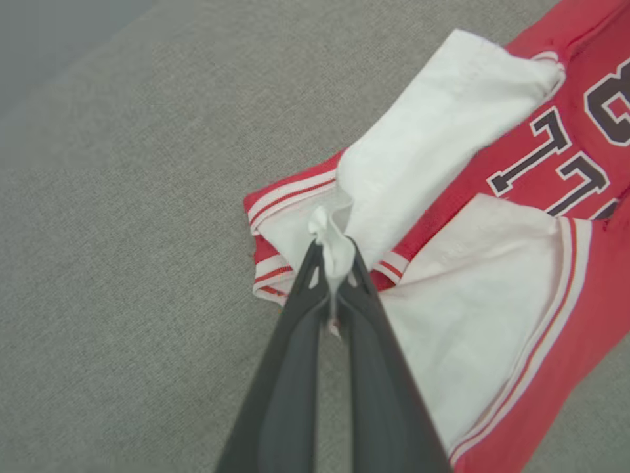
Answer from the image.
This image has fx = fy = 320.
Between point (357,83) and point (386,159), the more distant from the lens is point (357,83).
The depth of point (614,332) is 6.8 in.
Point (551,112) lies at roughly 7.6 in from the camera.
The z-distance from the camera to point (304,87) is 8.6 in.
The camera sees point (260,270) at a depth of 7.3 in.
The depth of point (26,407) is 7.7 in.
